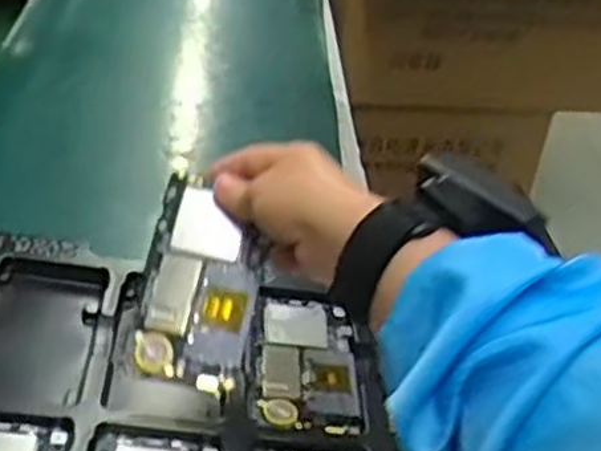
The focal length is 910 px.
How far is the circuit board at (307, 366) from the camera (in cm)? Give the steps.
Endpoints: (307, 300), (307, 430)
True size: about 8.2 cm
Size in the image = 430 - 300 = 130 px
Distance from the camera = focal length * true size / size in the image = 910 * 8.2 / 130 = 57.4 cm
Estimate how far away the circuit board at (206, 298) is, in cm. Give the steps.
Endpoints: (210, 189), (183, 382)
True size: about 11.1 cm
Size in the image = sqrt((210 - 183)^2 + (382 - 189)^2) = 195 px
Distance from the camera = focal length * true size / size in the image = 910 * 11.1 / 195 = 51.8 cm
